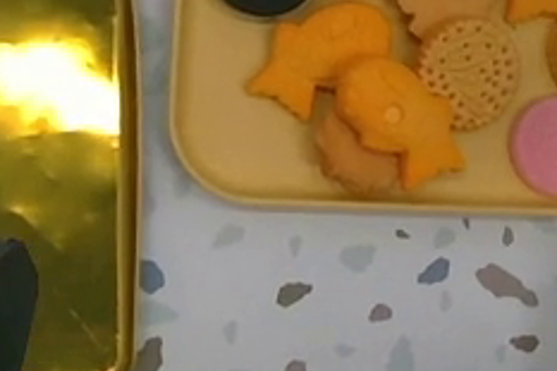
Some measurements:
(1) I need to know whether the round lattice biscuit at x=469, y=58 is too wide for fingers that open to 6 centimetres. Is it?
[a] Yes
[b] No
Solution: [b] No
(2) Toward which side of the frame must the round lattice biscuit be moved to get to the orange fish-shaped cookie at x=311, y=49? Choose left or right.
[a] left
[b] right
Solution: [a] left
